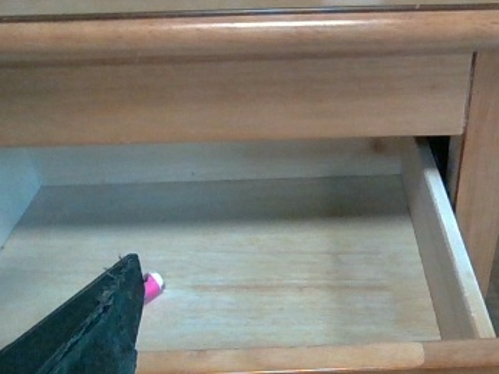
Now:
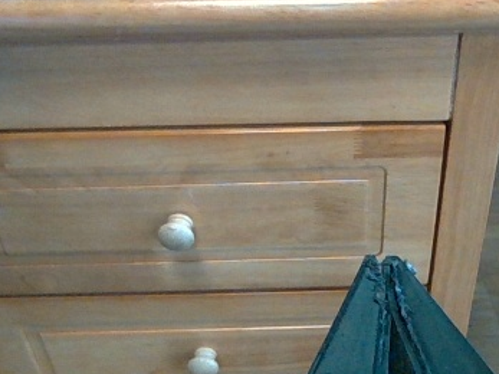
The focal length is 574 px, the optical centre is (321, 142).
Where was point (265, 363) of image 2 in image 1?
hidden
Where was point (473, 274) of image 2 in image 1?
[485, 281]
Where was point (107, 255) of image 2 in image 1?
hidden
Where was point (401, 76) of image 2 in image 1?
[416, 94]
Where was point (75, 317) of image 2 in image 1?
hidden
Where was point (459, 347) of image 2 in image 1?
on the gripper
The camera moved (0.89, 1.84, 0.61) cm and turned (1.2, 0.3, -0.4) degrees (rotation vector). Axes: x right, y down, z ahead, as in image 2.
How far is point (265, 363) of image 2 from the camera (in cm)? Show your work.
Match in image 1: hidden, so can't triangulate
Depth ≈ 50.3 cm
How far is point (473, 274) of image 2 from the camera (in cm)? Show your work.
Match in image 1: (485, 281)
Lens distortion: small
Corrected for the turn = (485, 281) rotated by (-1.2, -0.3, 0.4) degrees = (482, 295)
Parallax in y = 295 − 274 = 21 px
Pixels from centre = 295 − 142 = 153 px
Depth = (focal length × move down − pixels from centre × move ahead) ÷ parallax = (574 × 1.84 − 153 × 0.61) ÷ 21 = (1056.16 − 93.33) ÷ 21 = 962.83 ÷ 21 = 45.8 cm
